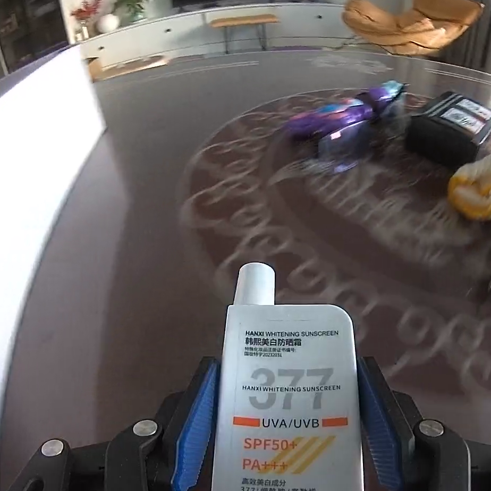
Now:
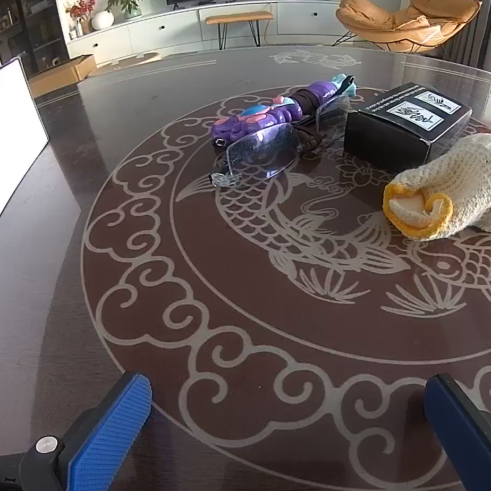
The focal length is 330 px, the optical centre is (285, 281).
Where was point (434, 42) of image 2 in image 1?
[438, 44]
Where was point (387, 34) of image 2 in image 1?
[392, 37]
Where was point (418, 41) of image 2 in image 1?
[423, 43]
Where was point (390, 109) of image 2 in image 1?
[443, 114]
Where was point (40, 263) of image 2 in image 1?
[135, 237]
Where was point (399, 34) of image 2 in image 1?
[404, 37]
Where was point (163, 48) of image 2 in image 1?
[169, 51]
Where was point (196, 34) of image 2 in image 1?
[202, 37]
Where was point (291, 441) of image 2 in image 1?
[421, 369]
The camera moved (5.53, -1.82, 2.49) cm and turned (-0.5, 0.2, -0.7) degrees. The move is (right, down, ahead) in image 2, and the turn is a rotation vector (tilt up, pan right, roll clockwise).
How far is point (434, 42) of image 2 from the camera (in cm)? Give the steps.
Match in image 1: (438, 44)
Lens distortion: too large to triangulate
Depth by eye: about 141.1 cm
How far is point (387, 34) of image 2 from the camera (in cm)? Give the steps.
Match in image 1: (392, 37)
Lens distortion: too large to triangulate
Depth by eye: about 136.4 cm
